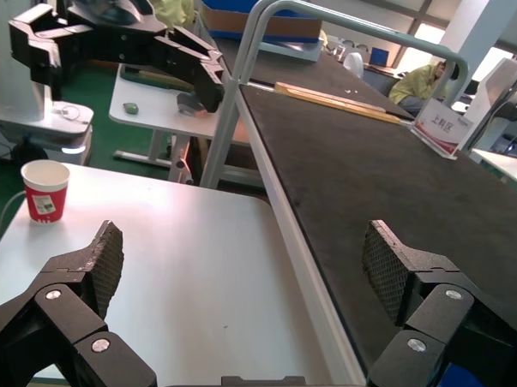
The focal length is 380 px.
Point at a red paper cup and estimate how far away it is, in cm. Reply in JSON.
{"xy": [45, 189], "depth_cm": 65.9}
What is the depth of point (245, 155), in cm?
124.3
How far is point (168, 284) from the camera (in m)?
0.685
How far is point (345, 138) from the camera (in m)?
0.880
